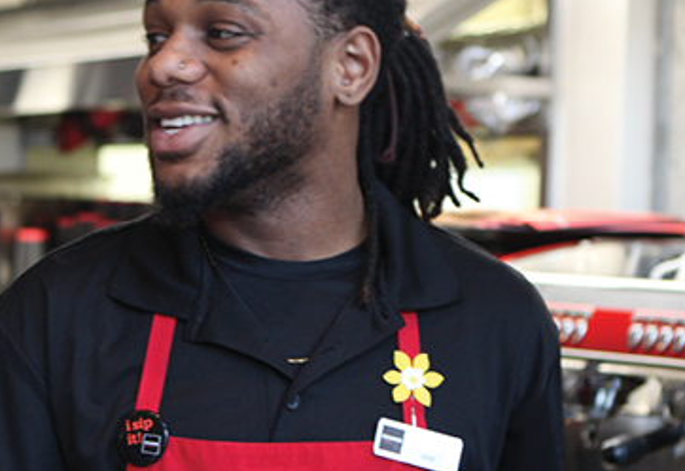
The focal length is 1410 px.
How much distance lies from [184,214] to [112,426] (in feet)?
0.71

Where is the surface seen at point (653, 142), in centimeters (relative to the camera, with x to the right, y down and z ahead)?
(67, -20, 315)

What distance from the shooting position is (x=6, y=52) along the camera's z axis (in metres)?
4.19

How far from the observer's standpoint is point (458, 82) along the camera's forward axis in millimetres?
3020

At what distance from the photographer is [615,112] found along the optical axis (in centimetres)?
311

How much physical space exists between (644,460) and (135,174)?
9.08ft

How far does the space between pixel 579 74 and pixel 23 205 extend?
1305 mm

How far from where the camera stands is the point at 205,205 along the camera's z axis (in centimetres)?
136

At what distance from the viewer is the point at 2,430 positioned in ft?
4.40

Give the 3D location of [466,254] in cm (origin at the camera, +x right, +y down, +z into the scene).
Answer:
(13, 2, 153)

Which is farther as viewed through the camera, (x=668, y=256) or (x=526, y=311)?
(x=668, y=256)

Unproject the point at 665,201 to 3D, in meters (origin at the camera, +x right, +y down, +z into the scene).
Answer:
(0.70, -0.07, 3.13)

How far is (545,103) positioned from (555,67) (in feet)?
0.27

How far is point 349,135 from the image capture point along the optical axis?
149cm

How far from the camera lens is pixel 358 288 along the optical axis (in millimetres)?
1439

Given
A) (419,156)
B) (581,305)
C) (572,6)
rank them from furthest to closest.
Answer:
1. (572,6)
2. (581,305)
3. (419,156)

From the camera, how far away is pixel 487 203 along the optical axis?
355cm

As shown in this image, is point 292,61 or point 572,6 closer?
point 292,61

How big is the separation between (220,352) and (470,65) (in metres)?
1.97

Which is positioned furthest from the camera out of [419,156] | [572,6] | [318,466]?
[572,6]

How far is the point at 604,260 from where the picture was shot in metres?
2.47

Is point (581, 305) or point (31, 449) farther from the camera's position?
point (581, 305)

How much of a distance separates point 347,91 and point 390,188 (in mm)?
184
